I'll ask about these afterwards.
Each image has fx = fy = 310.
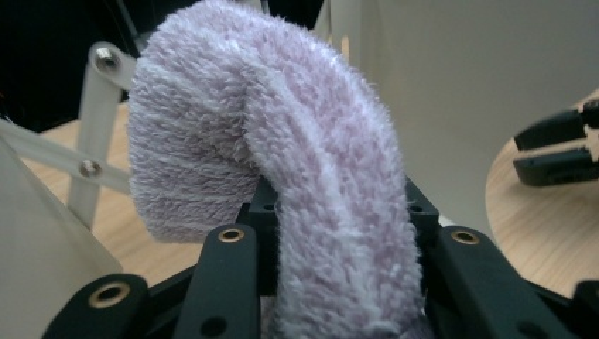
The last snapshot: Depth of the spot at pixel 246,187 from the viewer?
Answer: Estimated at 11.9cm.
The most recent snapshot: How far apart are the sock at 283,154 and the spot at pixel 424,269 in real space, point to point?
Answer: roughly 4.6cm
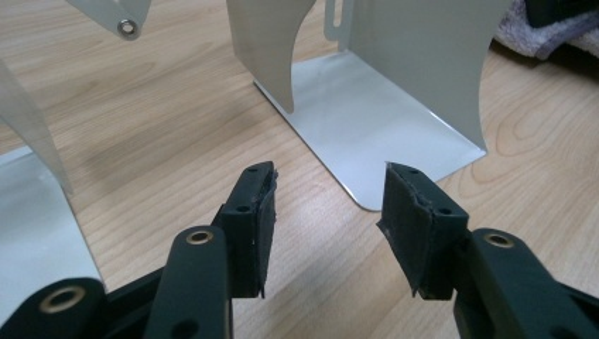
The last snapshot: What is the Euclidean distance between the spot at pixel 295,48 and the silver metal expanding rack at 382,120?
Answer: roughly 10.7cm
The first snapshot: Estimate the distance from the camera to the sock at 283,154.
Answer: About 8.1cm from the camera.
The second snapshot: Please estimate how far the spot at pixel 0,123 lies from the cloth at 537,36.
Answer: About 36.5cm, straight-line.
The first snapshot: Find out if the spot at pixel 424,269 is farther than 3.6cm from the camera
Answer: Yes.
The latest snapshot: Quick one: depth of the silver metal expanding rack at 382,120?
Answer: I'd estimate 19.1cm.
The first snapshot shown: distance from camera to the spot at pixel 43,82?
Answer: The spot at pixel 43,82 sits about 142.0cm away.
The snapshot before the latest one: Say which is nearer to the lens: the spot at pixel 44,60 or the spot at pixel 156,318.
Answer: The spot at pixel 156,318 sits closer.
